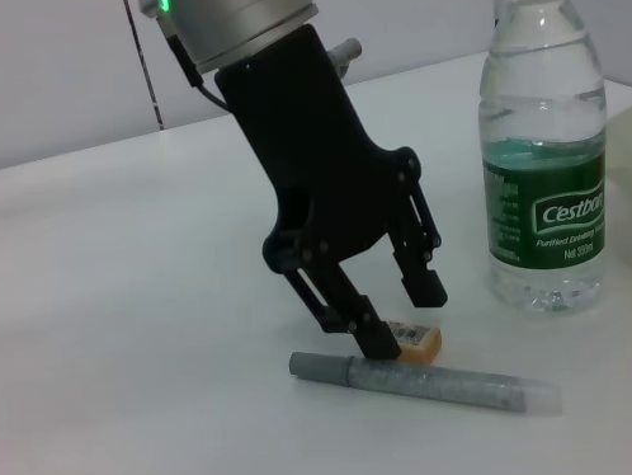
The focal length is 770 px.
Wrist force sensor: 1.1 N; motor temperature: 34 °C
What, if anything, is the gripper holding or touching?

It isn't clearly holding anything, but its open fingers are right by a small orange-tan block.

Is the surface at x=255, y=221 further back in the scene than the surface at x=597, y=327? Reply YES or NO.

YES

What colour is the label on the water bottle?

Green

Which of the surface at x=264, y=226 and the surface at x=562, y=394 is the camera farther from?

I think the surface at x=264, y=226.

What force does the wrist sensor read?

1.1 N

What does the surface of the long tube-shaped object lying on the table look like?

It has a grey, speckled surface.

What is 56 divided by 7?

8

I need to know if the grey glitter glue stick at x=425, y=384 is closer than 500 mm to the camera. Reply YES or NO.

YES

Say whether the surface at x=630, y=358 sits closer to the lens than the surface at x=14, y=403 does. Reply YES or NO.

YES

